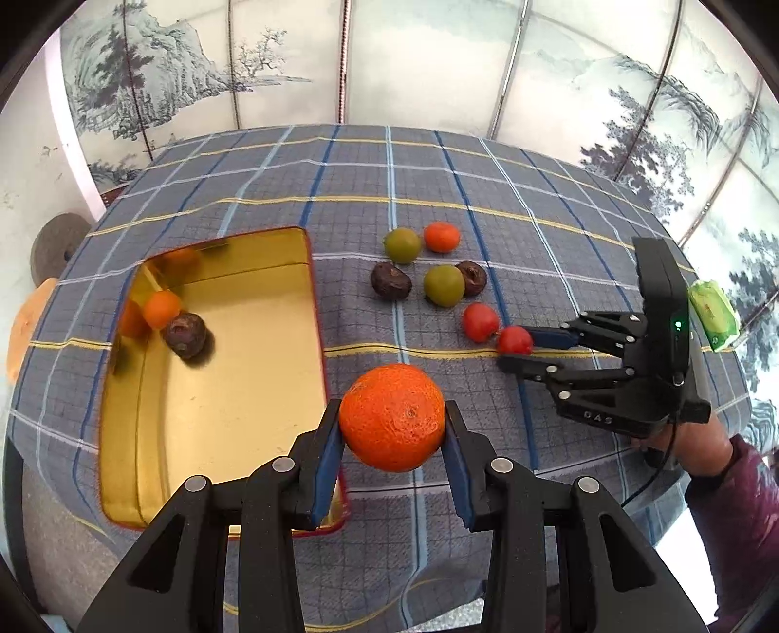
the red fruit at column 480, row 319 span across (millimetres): 31
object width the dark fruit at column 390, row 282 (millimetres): 37
